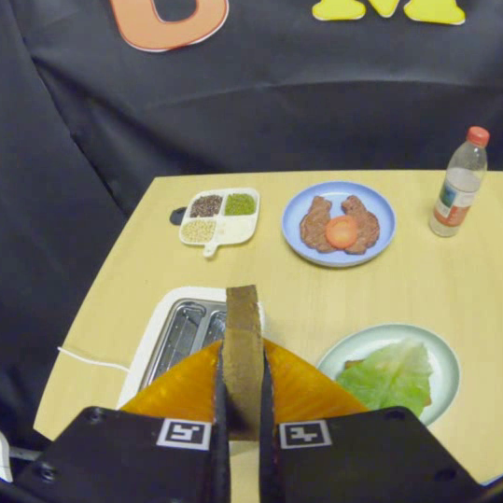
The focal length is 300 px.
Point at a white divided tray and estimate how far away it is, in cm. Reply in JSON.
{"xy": [234, 227], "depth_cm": 57.1}
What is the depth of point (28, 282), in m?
0.656
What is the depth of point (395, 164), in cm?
74.1
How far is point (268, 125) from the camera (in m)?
0.724
